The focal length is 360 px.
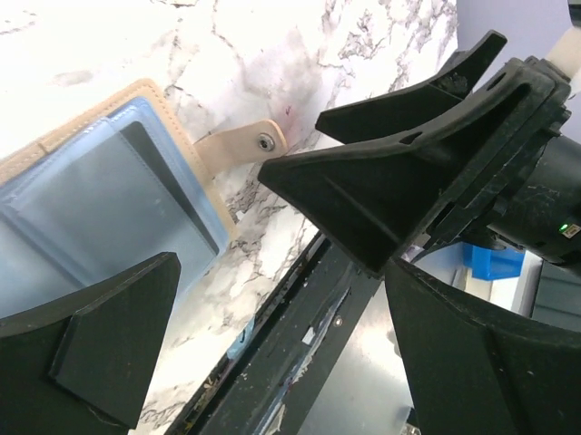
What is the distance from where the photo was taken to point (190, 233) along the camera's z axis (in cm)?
18.6

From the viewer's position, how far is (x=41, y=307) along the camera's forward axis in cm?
8.8

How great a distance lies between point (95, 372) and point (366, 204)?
0.120m

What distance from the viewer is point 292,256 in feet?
0.939

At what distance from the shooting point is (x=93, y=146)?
0.465ft

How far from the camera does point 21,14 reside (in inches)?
4.99

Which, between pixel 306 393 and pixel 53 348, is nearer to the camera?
pixel 53 348

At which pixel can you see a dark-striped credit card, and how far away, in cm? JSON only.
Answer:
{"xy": [150, 163], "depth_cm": 16.2}

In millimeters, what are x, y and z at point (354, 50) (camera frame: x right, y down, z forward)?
(54, -150, 308)

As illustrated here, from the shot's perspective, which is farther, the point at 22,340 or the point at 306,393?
the point at 306,393

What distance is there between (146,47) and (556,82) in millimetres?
164

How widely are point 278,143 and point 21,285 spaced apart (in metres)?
0.119

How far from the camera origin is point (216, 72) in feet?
0.648

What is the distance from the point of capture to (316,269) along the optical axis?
324 millimetres

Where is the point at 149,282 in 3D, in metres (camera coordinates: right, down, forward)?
(-0.049, 0.021, 0.121)

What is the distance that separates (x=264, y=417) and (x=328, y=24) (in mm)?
318

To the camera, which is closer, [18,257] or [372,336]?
[18,257]

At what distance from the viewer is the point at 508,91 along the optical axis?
0.111 m
